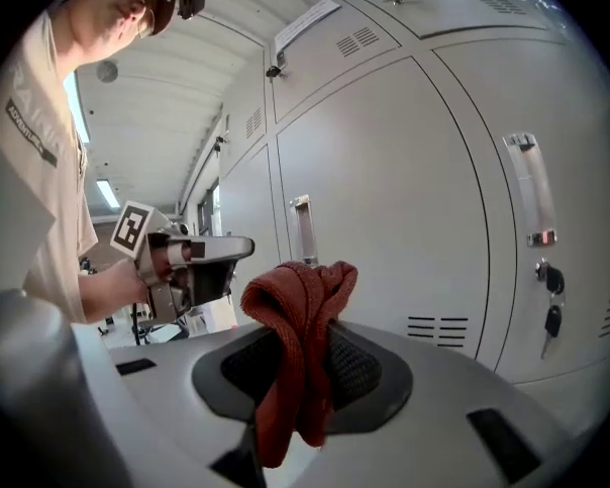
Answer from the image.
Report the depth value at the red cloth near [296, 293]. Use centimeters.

Looks like 9.4cm.

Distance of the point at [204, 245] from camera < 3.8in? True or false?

false

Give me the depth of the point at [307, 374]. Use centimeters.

It's 8.1cm away.

